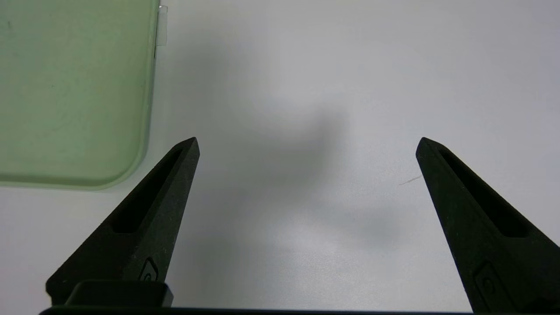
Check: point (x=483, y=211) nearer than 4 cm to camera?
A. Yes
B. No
B
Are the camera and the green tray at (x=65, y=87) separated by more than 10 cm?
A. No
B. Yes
B
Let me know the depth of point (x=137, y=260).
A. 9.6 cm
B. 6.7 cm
B
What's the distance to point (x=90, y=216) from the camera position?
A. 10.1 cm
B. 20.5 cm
B
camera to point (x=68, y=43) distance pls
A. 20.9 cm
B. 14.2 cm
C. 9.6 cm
A
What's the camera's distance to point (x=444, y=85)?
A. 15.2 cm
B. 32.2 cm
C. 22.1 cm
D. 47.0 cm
C
